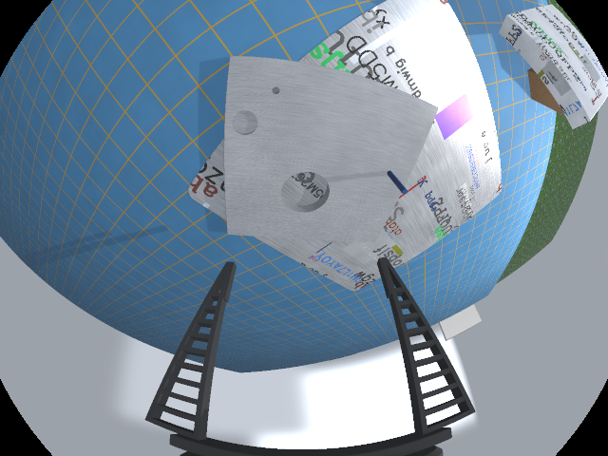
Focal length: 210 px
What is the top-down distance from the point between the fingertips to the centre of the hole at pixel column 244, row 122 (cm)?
8.1 centimeters
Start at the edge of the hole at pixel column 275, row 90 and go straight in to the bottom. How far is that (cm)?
0.9 centimeters
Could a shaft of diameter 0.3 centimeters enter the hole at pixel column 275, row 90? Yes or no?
yes
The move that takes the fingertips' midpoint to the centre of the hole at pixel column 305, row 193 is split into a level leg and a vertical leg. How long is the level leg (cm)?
1.1 centimeters
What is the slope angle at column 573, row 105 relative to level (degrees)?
90 deg
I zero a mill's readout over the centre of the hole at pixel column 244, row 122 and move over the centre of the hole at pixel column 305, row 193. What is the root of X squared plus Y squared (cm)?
7.6 centimeters
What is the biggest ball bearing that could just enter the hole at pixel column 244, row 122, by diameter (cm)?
1.8 centimeters
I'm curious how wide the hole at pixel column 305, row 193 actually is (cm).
4.2 centimeters
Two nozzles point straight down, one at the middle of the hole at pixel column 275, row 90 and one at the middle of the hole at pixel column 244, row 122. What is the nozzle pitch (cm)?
3.1 centimeters
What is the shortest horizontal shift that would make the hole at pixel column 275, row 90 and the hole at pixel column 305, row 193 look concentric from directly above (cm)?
8.7 centimeters
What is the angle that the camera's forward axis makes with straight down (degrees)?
44 deg
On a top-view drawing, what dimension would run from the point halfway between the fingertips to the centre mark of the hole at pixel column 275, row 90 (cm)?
9.4 centimeters
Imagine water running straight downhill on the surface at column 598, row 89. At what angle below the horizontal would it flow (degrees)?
47 deg
